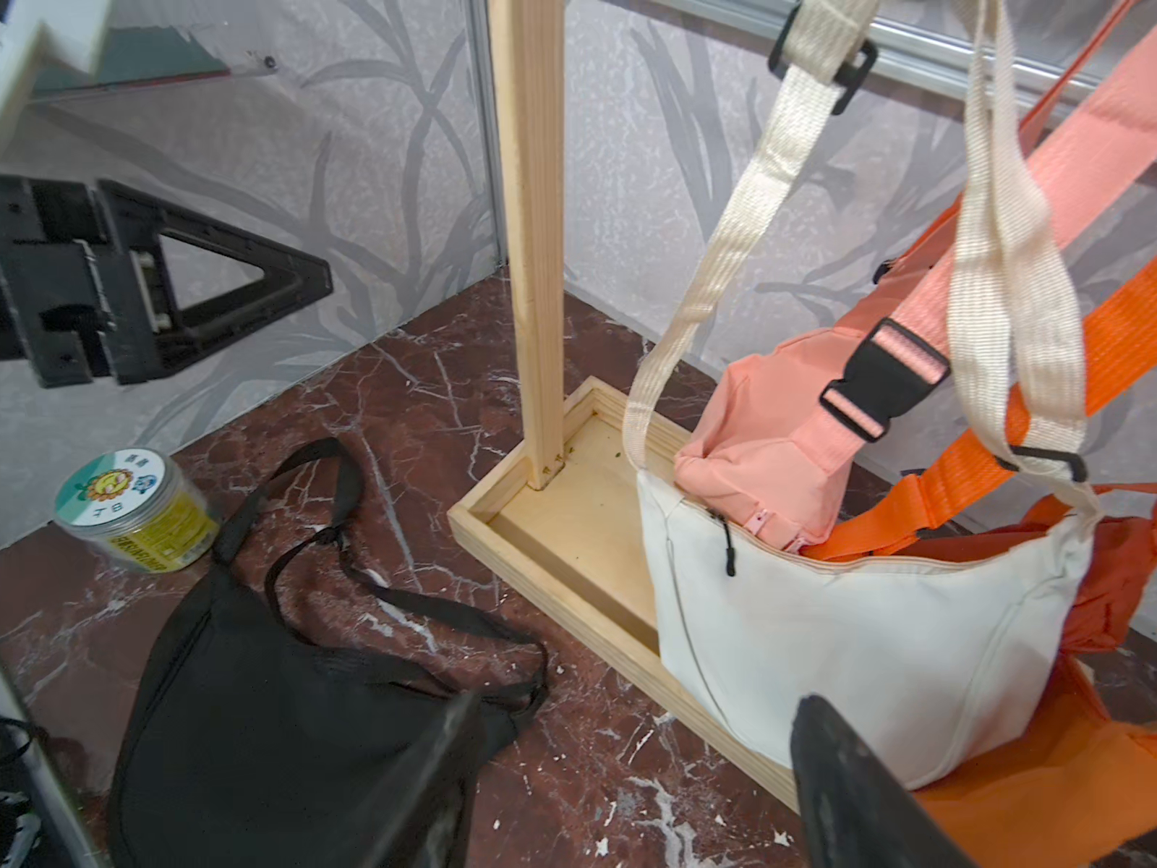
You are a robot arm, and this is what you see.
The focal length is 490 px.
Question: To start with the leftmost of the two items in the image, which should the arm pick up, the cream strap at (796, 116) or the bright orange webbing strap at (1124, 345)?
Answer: The cream strap

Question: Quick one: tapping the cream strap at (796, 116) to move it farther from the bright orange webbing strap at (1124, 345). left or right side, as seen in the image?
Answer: Right

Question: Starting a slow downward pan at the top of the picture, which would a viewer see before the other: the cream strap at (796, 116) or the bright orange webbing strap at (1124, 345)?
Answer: The cream strap

